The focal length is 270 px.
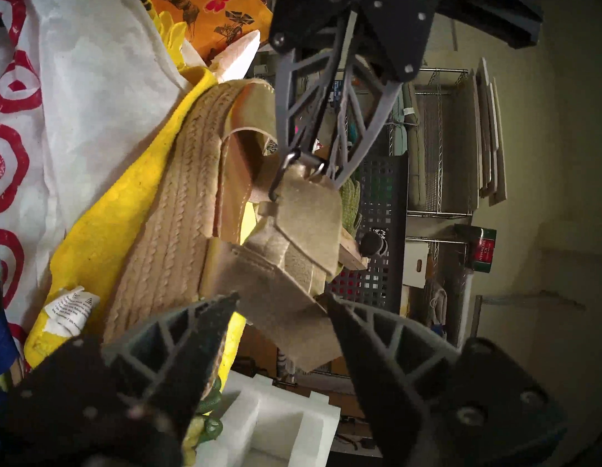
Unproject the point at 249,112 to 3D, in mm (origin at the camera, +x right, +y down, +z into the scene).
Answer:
(-36, -86, 184)

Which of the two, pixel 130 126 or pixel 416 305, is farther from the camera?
pixel 416 305

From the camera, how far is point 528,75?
223.2 cm

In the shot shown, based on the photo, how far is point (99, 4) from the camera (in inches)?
4.00

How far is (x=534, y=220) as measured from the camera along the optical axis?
88.55 inches

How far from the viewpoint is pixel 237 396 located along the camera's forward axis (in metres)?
1.035

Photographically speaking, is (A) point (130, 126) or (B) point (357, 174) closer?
(A) point (130, 126)

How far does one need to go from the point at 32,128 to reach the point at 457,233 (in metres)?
2.677

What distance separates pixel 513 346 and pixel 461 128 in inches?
80.46

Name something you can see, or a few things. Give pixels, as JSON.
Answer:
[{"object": "wide suede strap", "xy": [277, 301]}]

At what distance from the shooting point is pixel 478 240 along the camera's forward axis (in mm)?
1947

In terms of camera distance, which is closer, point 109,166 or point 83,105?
point 83,105

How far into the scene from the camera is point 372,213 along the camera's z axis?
78.9 centimetres

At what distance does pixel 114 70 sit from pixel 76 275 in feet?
0.406

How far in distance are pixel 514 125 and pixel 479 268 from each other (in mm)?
1481

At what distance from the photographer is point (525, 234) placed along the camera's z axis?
226.7 centimetres

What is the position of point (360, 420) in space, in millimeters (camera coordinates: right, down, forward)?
(622, 1913, 2609)

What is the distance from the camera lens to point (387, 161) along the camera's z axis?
0.786 m
